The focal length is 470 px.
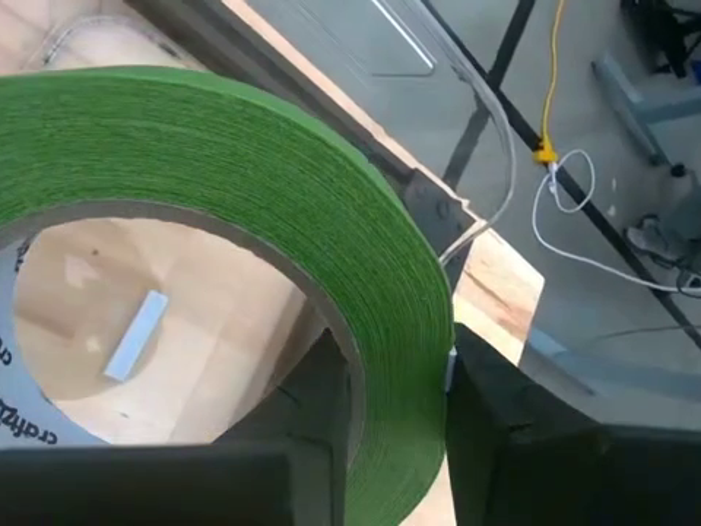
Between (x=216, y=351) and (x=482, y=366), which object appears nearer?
(x=482, y=366)

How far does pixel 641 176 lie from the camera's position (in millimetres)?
2302

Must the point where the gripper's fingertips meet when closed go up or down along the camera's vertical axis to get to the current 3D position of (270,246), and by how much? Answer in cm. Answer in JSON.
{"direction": "up", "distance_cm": 2.2}

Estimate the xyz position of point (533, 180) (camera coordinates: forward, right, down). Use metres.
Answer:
(1.797, 0.689, -0.310)

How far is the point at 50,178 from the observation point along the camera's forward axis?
0.07m

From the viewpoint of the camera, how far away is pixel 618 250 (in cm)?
216.8

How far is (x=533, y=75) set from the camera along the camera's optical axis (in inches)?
70.65

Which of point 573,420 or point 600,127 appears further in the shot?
point 600,127

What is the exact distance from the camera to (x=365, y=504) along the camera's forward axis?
0.315 ft

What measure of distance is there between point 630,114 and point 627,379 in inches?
46.57

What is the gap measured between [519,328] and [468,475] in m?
0.31

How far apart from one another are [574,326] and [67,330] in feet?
6.72

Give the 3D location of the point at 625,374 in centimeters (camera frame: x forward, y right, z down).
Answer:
(202.6, 117.2, 47.6)

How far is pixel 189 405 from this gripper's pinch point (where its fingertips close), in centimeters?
14.5

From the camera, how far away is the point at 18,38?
18.0cm

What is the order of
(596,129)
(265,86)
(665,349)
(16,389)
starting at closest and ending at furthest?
(16,389), (265,86), (596,129), (665,349)

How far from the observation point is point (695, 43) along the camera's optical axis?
85.64 inches

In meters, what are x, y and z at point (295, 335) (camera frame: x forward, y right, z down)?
(0.251, -0.029, 0.038)

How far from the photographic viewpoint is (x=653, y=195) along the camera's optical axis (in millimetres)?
2375

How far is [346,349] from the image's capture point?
0.281 feet

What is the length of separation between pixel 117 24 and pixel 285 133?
0.17 metres

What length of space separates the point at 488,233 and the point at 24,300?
0.28m

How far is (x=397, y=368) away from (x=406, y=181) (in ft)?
0.64

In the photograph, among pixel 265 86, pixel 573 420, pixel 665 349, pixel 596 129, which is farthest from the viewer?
pixel 665 349

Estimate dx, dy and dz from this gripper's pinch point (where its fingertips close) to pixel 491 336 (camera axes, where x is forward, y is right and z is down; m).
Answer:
(0.232, 0.092, 0.034)

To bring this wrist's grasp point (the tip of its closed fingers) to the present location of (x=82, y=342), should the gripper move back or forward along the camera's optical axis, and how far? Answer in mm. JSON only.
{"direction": "forward", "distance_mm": 83}

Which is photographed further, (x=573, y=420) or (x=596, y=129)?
(x=596, y=129)
